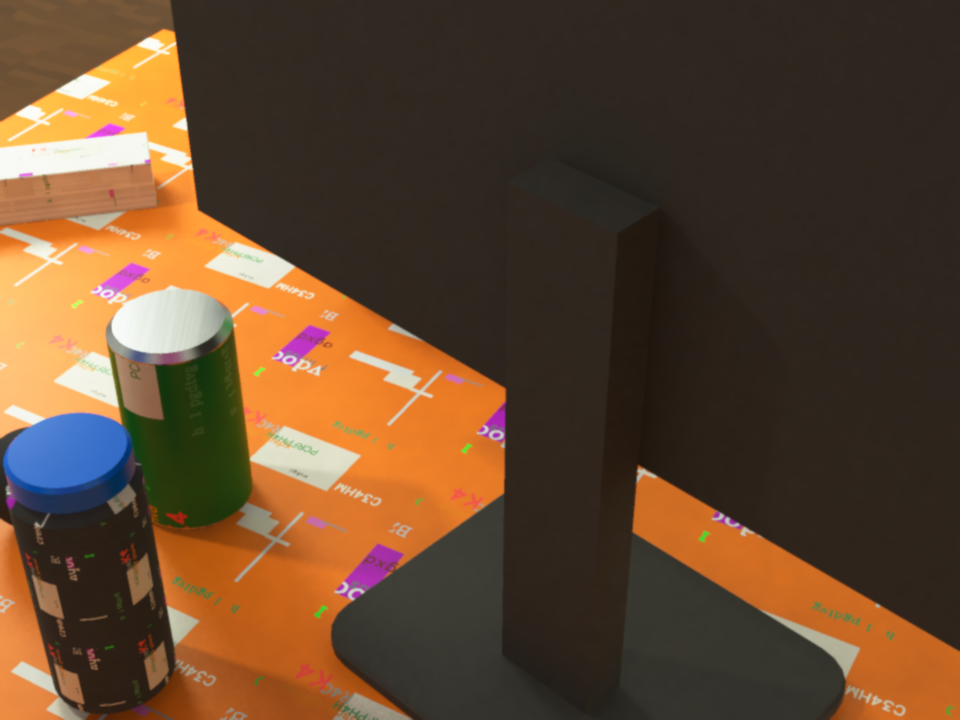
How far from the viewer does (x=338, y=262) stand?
737 mm

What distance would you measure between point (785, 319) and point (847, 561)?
103mm

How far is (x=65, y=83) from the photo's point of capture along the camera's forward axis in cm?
319.5

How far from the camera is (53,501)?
636 mm

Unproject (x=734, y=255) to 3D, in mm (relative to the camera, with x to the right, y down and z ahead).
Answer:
(94, -39, 549)

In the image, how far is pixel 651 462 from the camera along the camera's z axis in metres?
0.64

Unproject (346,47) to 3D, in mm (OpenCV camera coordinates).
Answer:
(-59, -138, 657)

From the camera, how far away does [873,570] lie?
1.871 feet

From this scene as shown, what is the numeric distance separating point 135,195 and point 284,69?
42.8 cm

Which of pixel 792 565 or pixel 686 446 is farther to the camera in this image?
pixel 792 565

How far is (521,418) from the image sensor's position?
0.64m

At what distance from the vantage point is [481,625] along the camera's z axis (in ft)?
2.48

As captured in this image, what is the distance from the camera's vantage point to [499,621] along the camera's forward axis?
75.8cm

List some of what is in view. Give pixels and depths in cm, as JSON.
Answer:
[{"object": "jar", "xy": [90, 561], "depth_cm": 65.7}]

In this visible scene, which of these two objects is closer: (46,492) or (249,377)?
(46,492)

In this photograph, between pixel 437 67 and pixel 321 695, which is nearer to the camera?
pixel 437 67

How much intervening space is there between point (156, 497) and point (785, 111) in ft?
1.46

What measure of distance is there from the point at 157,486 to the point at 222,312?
104 millimetres
